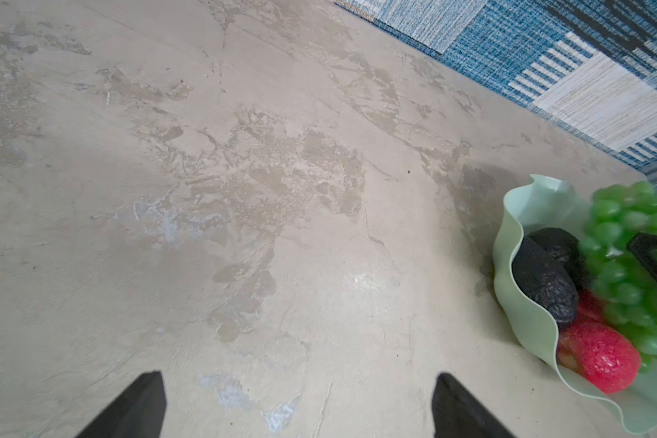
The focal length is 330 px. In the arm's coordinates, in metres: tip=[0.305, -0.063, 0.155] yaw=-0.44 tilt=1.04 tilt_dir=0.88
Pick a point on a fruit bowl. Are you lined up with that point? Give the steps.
Fruit bowl: pixel (541, 205)
Going straight down, the gripper lands at: (206, 403)
Offset right in the picture ≈ 0.342 m
Offset up in the picture ≈ 0.179 m
Picture right, in the arm's axes = (cos(yaw), sin(yaw)) = (cos(-0.44), sin(-0.44)) = (0.905, -0.426)
Picture up, in the arm's axes = (-sin(yaw), cos(yaw)) = (0.426, 0.905)
Move = offset right × picture right + offset up × picture up = 0.342 × (0.905, -0.426) + 0.179 × (0.426, 0.905) = (0.386, 0.016) m
Target = tip + move = (0.305, -0.063) + (0.386, 0.016) = (0.691, -0.047) m
Length of the move = √(0.386² + 0.016²) = 0.386 m
Lined up (within 0.02 m)? 0.386 ≥ 0.02, so no
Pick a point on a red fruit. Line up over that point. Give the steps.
Red fruit: pixel (596, 352)
Going straight down, the gripper lands at: (206, 403)
Offset right in the picture ≈ 0.324 m
Offset up in the picture ≈ 0.032 m
Picture right, in the arm's axes = (cos(yaw), sin(yaw)) = (cos(-0.44), sin(-0.44)) = (0.905, -0.426)
Picture up, in the arm's axes = (-sin(yaw), cos(yaw)) = (0.426, 0.905)
Move = offset right × picture right + offset up × picture up = 0.324 × (0.905, -0.426) + 0.032 × (0.426, 0.905) = (0.307, -0.109) m
Target = tip + move = (0.305, -0.063) + (0.307, -0.109) = (0.612, -0.172) m
Length of the move = √(0.307² + (-0.109)²) = 0.326 m
Lined up before moving (within 0.02 m)? 0.326 ≥ 0.02, so no
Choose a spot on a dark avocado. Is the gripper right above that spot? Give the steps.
Dark avocado: pixel (554, 239)
Going straight down, the gripper lands at: (206, 403)
Offset right in the picture ≈ 0.341 m
Offset up in the picture ≈ 0.140 m
Picture right, in the arm's axes = (cos(yaw), sin(yaw)) = (cos(-0.44), sin(-0.44)) = (0.905, -0.426)
Picture up, in the arm's axes = (-sin(yaw), cos(yaw)) = (0.426, 0.905)
Move = offset right × picture right + offset up × picture up = 0.341 × (0.905, -0.426) + 0.140 × (0.426, 0.905) = (0.368, -0.019) m
Target = tip + move = (0.305, -0.063) + (0.368, -0.019) = (0.673, -0.082) m
Length of the move = √(0.368² + (-0.019)²) = 0.368 m
Lined up (within 0.02 m)? 0.368 ≥ 0.02, so no
